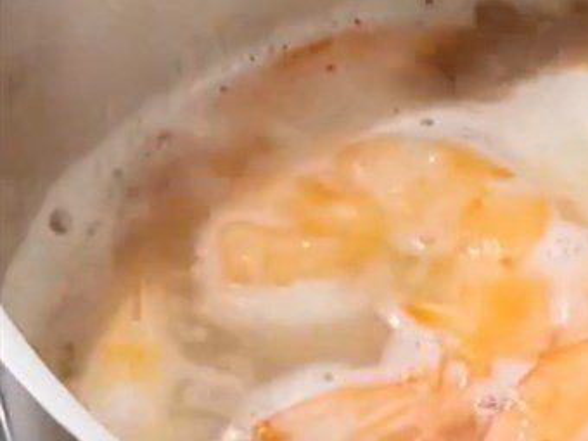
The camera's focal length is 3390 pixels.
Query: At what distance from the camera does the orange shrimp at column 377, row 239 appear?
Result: About 455 millimetres
